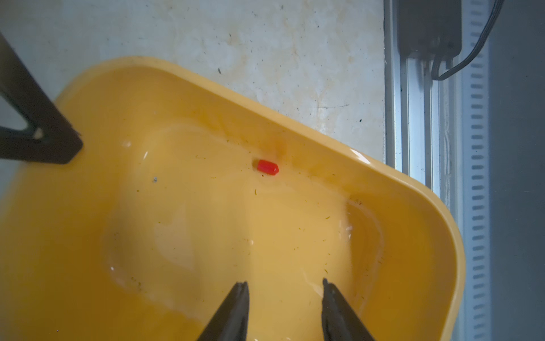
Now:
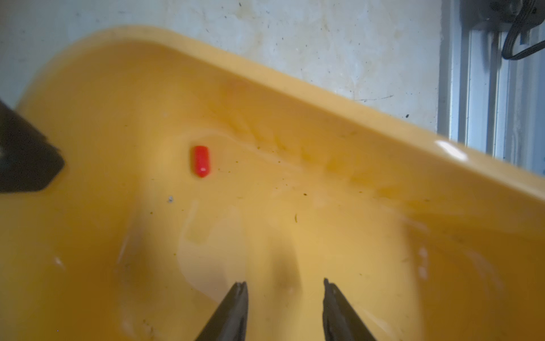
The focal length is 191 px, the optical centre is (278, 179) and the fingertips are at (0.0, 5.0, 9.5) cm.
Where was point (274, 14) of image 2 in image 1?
[256, 43]
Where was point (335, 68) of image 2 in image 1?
[303, 82]
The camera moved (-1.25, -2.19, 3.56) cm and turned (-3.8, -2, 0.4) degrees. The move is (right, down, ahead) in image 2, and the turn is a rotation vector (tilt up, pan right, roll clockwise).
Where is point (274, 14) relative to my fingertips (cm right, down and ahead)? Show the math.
Same point in image 1: (256, 43)
Lens distortion: small
With the camera's turn undone = (256, 43) rotated by (3.8, 2, -0.4) degrees = (261, 24)
Disparity in x = 261 − 274 = -13 px
Pixels from centre = 261 − 278 = -17 px
Depth = (focal length × move right − pixels from centre × move ahead) ÷ disparity = (191 × (-1.25) − (-17) × 3.56) ÷ (-13) = (-238.75 − (-60.52)) ÷ (-13) = -178.23 ÷ (-13) = 13.7 cm
Right of the camera ≈ -0.3 cm
Down from the camera ≈ -11.1 cm
From the fingertips = (right, down, depth) − fingertips = (-0.3, -11.1, 13.7) − (0.0, 5.0, 9.5) = (-0.3, -16.1, 4.2) cm
Would the fingertips close on that exact spot? no
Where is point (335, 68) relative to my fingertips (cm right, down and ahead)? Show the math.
Same point in image 1: (303, 82)
Lens distortion: small
With the camera's turn undone = (303, 82) rotated by (3.8, 2, -0.4) degrees = (310, 65)
Disparity in x = 310 − 335 = -25 px
Pixels from centre = 310 − 278 = 32 px
Depth = (focal length × move right − pixels from centre × move ahead) ÷ disparity = (191 × (-1.25) − 32 × 3.56) ÷ (-25) = (-238.75 − 113.92) ÷ (-25) = -352.67 ÷ (-25) = 14.1 cm
Right of the camera ≈ 4.2 cm
Down from the camera ≈ -7.7 cm
From the fingertips = (right, down, depth) − fingertips = (4.2, -7.7, 14.1) − (0.0, 5.0, 9.5) = (4.2, -12.7, 4.6) cm
Would the fingertips close on that exact spot? no
